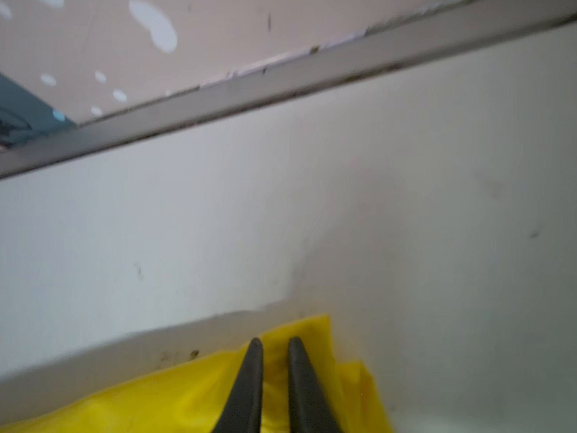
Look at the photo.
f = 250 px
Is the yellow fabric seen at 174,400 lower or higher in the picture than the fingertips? lower
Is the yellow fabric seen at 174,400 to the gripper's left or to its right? left
